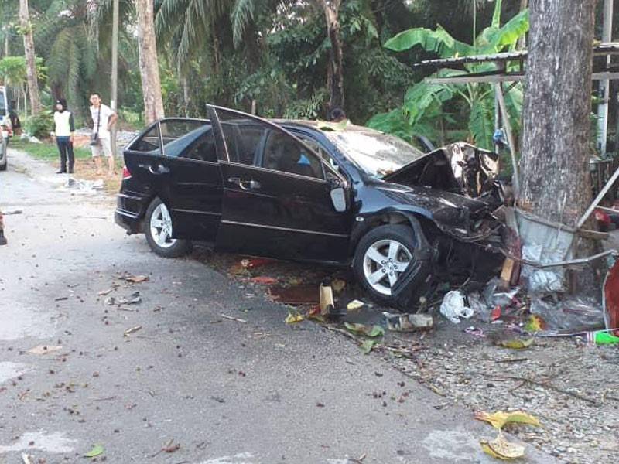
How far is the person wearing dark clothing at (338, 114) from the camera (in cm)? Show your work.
Endpoints: (329, 116), (347, 116)
Real size ~ 27.7 cm
Size in the image = 347 - 329 = 18 px
Focal length ~ 660 px
Distance from the camera = focal length * real size / size in the image = 660 * 27.7 / 18 = 1015.7 cm
